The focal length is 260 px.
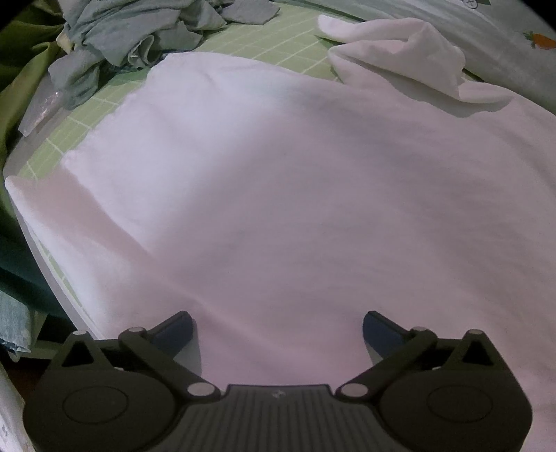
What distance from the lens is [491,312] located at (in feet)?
0.431

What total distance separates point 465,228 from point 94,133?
0.392 meters

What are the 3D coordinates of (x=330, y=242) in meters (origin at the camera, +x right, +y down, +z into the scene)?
(0.036, -0.003, 0.163)

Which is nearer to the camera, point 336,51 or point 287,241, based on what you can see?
point 287,241

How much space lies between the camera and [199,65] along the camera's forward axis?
10.76 inches

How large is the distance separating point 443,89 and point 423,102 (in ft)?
0.119

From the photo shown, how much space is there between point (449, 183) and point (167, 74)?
35.6 cm

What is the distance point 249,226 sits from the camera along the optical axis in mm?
171

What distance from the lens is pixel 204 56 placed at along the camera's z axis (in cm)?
28.4

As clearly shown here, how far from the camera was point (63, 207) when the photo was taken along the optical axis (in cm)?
19.0

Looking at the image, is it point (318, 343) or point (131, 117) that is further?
point (131, 117)

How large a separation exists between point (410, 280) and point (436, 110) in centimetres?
21.7

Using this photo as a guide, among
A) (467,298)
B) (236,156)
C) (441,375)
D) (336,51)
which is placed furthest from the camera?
(336,51)

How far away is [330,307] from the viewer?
0.484ft

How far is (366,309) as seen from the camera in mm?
145

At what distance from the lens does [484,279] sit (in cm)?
14.1

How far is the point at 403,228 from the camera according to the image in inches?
6.41

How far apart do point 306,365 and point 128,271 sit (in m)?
0.133

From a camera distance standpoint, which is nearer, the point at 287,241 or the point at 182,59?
the point at 287,241

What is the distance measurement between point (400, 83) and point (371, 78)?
0.122 feet

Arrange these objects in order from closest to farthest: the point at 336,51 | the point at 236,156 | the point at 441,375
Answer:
1. the point at 441,375
2. the point at 236,156
3. the point at 336,51

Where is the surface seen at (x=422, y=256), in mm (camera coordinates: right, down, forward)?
(100, 6, 154)

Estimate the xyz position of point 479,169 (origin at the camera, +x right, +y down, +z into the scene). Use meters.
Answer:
(0.194, -0.074, 0.179)
